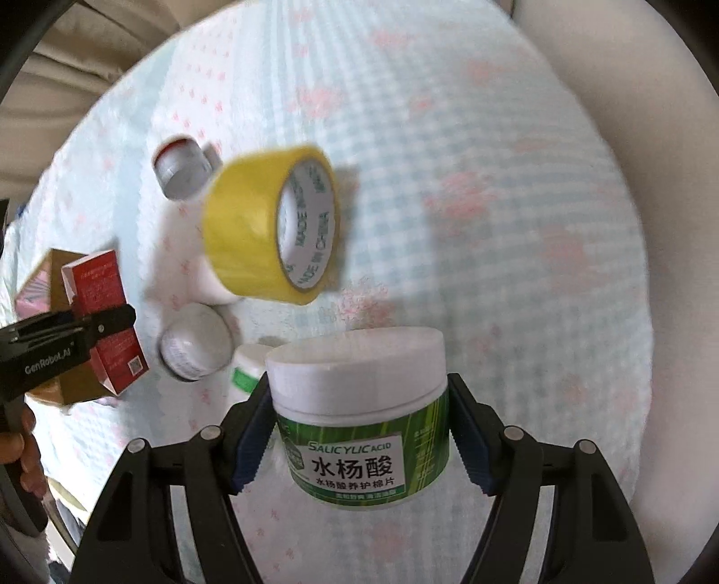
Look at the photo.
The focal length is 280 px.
Where along the depth axis is the spot at (375, 99), counting from the camera, in mm? Format: JSON
Answer:
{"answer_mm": 190}
Is the spot at (259, 86) more distant from the camera than 420 mm? Format: JSON
Answer:
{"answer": false}
So how far away from us is the spot at (494, 295) in this picture, in mm? Format: JSON
Answer:
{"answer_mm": 171}
How far away from the viewer does the spot at (545, 370) sit, in mm? Format: JSON
Answer:
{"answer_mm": 162}
Tell me the distance from the viewpoint to the spot at (170, 135). (in mm) Format: JSON
Answer:
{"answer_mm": 227}
